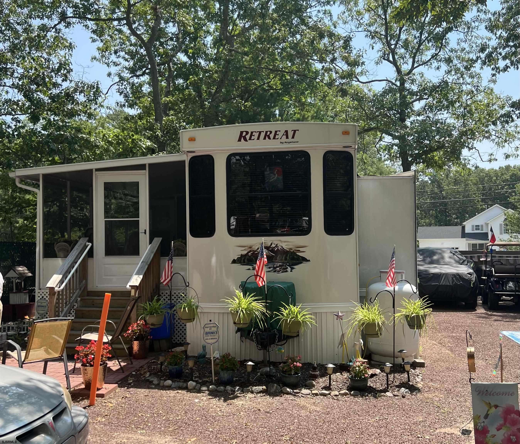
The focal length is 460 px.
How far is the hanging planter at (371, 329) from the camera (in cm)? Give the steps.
Edge pixels: (363, 328), (382, 328)
Physical size ≈ 24.5 cm
Size in pixels = 382 - 363 = 19 px
Depth = focal length × physical size / size in pixels = 460 × 24.5 / 19 = 593.2 cm
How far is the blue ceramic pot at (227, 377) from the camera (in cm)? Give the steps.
Edge pixels: (218, 377), (234, 377)
Physical size ≈ 19.0 cm
Size in pixels = 234 - 218 = 16 px
Depth = focal length × physical size / size in pixels = 460 × 19.0 / 16 = 546.2 cm
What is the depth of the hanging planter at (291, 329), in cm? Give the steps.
Edge pixels: (281, 328), (301, 328)
Physical size ≈ 24.8 cm
Size in pixels = 301 - 281 = 20 px
Depth = focal length × physical size / size in pixels = 460 × 24.8 / 20 = 570.4 cm
